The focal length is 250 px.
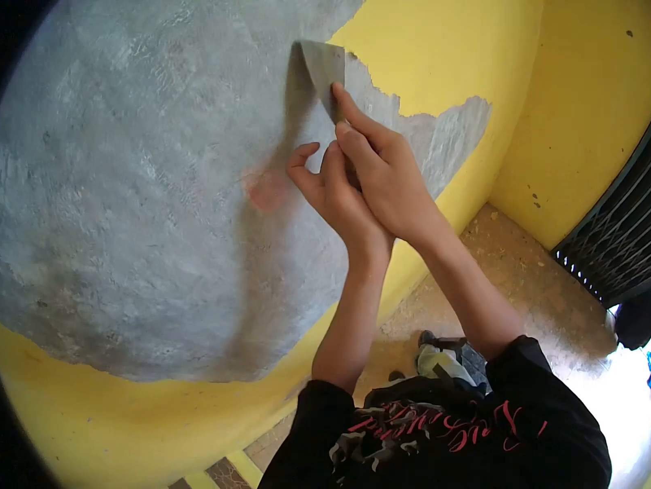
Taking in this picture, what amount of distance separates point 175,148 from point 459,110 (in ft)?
1.903

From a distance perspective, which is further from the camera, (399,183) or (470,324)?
(470,324)

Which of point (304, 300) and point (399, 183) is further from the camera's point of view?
point (304, 300)

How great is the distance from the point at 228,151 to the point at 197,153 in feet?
0.103

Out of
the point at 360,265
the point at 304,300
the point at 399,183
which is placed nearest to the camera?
the point at 399,183

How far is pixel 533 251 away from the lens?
1.368 metres

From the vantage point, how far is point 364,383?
133.5 cm

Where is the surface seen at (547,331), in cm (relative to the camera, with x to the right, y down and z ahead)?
(145.3, 60.3, 109.7)

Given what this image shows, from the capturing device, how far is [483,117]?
59.1cm

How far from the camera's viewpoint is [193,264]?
260mm

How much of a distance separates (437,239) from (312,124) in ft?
0.628

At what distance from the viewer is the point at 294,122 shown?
24.0 centimetres

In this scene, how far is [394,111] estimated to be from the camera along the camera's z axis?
0.330 meters

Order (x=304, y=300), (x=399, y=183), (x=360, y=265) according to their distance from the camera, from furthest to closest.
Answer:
1. (x=304, y=300)
2. (x=360, y=265)
3. (x=399, y=183)

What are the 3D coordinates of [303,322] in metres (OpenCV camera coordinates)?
(-0.056, 0.186, 0.584)

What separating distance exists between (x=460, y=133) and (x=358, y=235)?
551mm

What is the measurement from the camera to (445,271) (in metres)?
0.215

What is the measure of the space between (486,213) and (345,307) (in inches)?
71.65

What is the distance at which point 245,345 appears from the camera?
46.5cm

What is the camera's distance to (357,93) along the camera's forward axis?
26.4 centimetres

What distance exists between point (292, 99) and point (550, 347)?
74.55 inches

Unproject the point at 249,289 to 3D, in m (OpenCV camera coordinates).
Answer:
(-0.117, 0.068, 0.368)

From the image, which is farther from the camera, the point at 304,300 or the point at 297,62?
the point at 304,300
